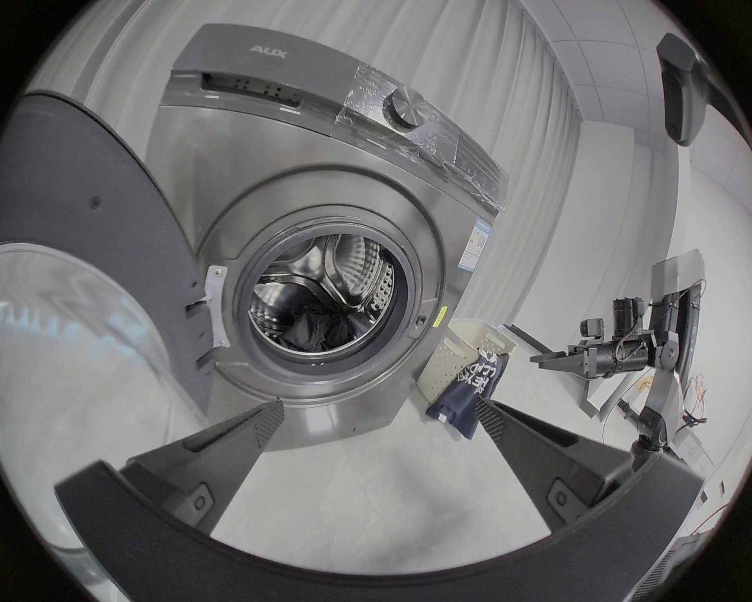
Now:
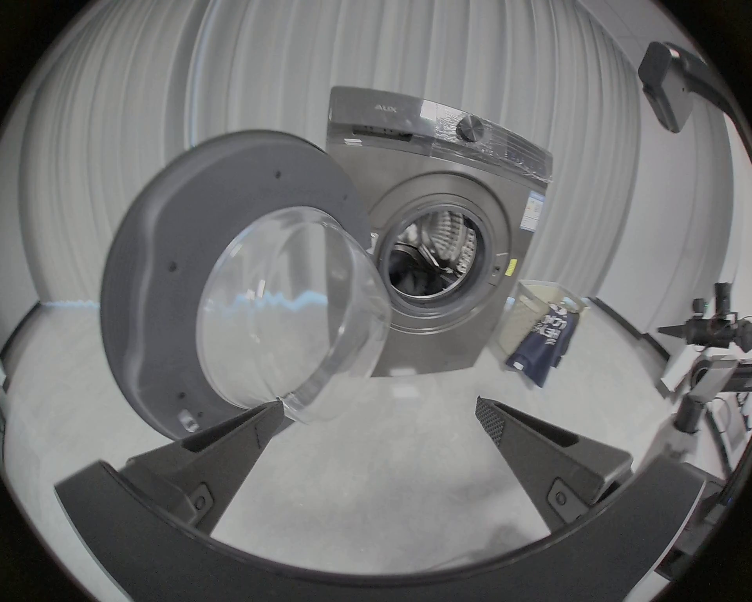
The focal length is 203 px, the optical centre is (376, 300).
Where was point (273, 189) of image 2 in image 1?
out of view
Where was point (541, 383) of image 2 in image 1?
[467, 434]
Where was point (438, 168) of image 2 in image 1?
[342, 160]
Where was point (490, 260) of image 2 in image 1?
[413, 308]
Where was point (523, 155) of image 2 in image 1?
[475, 167]
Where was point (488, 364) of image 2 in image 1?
[407, 418]
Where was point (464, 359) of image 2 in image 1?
[379, 420]
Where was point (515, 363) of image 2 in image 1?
[438, 415]
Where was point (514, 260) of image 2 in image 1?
[444, 308]
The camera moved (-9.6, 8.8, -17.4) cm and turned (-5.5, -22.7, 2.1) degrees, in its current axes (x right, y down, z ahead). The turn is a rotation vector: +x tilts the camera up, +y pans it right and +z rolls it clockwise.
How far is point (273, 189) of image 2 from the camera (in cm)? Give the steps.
Same point in image 1: out of view, so can't triangulate
Estimated depth ≈ 17.3 cm
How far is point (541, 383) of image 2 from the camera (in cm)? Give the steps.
Same point in image 1: (467, 434)
Lens distortion: too large to triangulate
Estimated depth ≈ 66.2 cm
